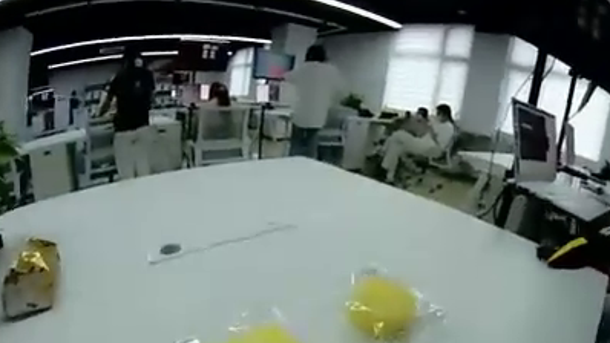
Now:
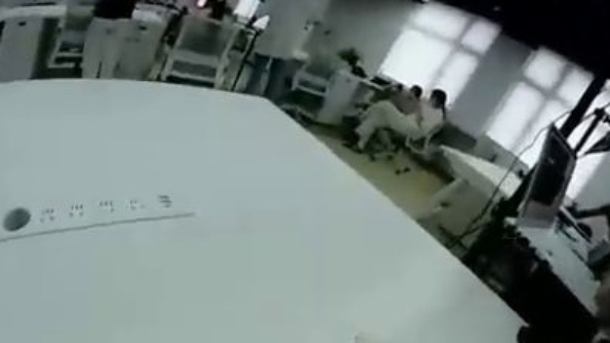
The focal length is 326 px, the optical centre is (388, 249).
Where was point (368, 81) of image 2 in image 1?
[377, 119]
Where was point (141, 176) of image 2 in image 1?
[246, 216]
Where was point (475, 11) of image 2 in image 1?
[446, 21]
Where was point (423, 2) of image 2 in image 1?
[398, 29]
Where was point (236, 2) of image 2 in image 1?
[229, 84]
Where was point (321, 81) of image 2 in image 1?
[335, 132]
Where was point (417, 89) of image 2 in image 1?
[423, 110]
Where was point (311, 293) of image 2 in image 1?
[380, 248]
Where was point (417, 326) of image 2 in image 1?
[454, 255]
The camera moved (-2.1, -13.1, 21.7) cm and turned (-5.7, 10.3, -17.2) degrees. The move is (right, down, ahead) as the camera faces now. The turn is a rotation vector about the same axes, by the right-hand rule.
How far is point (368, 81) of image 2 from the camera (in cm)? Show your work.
In image 1: (377, 119)
Lens distortion: too large to triangulate
Depth by eye ≈ 394.7 cm
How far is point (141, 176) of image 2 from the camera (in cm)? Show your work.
In image 1: (246, 216)
Lens distortion: too large to triangulate
Depth by eye ≈ 35.0 cm
